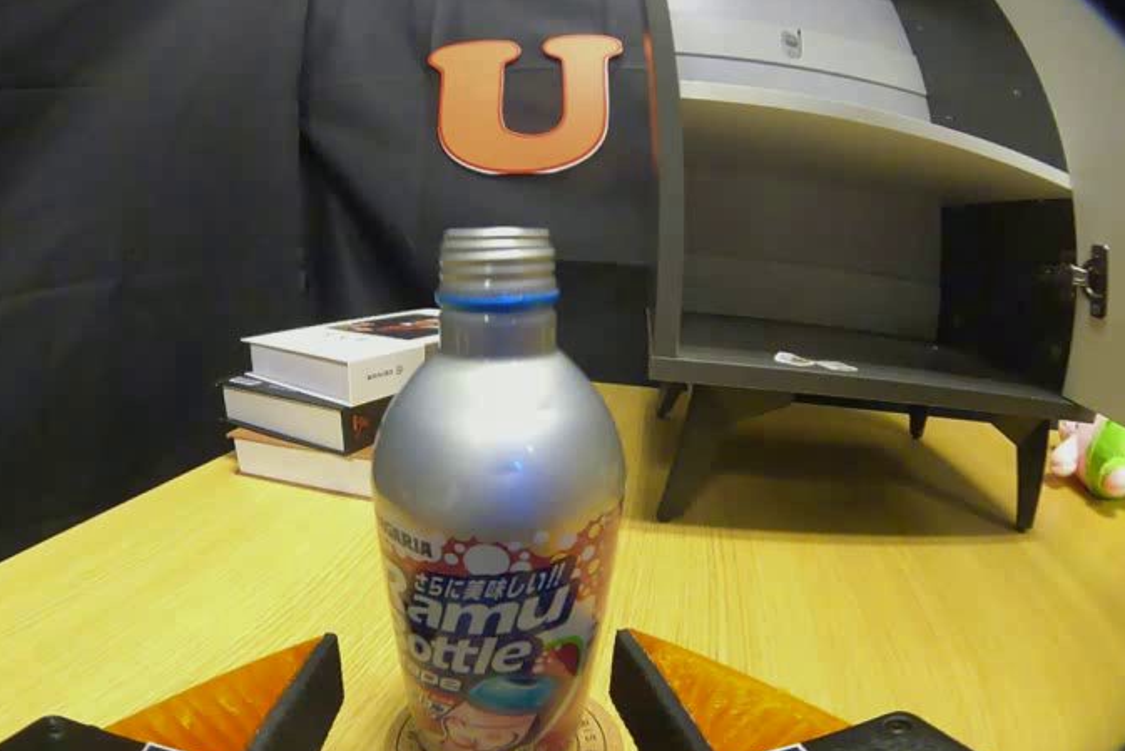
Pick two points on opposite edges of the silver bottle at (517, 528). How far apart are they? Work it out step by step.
Actual size: about 5.9 cm
Edge pixels: (376, 528), (619, 528)
Size in pixels = 619 - 376 = 243 px
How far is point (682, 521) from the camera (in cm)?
37.8
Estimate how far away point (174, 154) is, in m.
0.58
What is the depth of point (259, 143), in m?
0.69
